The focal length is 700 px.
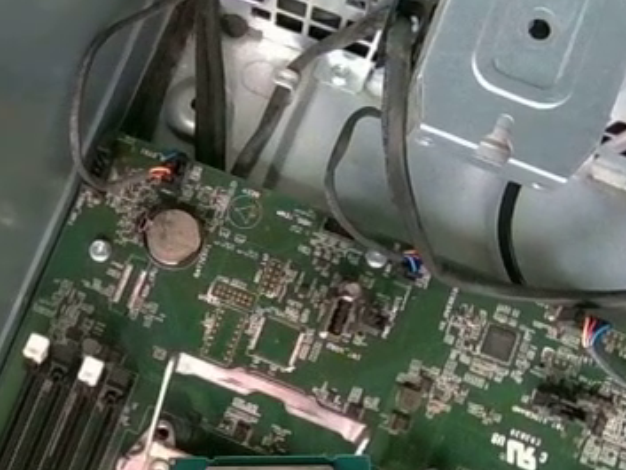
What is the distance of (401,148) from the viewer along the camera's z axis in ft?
0.644

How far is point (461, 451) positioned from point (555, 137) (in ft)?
0.394

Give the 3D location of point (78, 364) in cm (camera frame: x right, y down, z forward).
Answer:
(-8.3, 4.6, 23.8)

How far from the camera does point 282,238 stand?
10.17 inches

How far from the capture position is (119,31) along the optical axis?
0.782 ft

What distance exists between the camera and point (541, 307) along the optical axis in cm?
26.3

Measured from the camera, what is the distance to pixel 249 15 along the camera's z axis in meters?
0.276

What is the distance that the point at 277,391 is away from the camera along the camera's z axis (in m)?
0.248

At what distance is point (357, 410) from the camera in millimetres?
250

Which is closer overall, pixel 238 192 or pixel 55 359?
pixel 55 359

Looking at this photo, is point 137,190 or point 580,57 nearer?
point 580,57

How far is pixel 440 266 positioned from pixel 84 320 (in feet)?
0.417

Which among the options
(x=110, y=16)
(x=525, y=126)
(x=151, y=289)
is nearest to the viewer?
(x=525, y=126)

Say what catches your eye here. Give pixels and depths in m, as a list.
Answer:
- perforated metal drive cage [594,9]: 0.193 m
- round coin battery [171,235]: 0.249 m

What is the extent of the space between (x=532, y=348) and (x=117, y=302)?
0.493ft

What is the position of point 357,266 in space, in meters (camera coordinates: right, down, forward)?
(0.015, 0.012, 0.260)

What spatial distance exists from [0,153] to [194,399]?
11.0cm

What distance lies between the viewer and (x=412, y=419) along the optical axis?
0.825 feet
